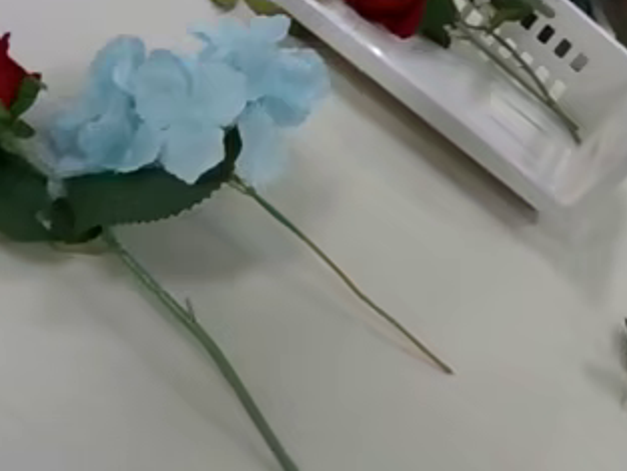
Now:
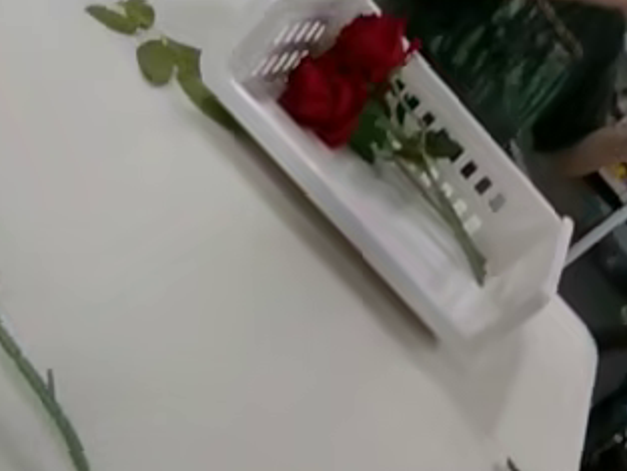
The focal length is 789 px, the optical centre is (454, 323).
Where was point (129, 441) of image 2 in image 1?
[266, 351]
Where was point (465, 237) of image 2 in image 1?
[552, 104]
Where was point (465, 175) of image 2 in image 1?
[543, 40]
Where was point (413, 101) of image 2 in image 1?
out of view
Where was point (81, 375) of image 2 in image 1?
[213, 298]
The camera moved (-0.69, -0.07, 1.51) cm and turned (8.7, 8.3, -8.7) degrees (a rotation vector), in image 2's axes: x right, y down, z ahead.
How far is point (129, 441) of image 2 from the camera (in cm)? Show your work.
Match in image 1: (266, 351)
Lens distortion: small
With the camera's turn undone = (266, 351) rotated by (-8.7, -8.3, 8.7) degrees = (125, 437)
Parallax in x = 125 - 129 = -4 px, too small to triangulate
Depth by eye: about 42.0 cm
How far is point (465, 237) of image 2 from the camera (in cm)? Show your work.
Match in image 1: (552, 104)
Lens distortion: small
With the camera's turn undone = (552, 104) rotated by (-8.7, -8.3, 8.7) degrees = (458, 238)
Parallax in x = 458 - 465 = -7 px, too small to triangulate
Depth by eye: about 92.1 cm
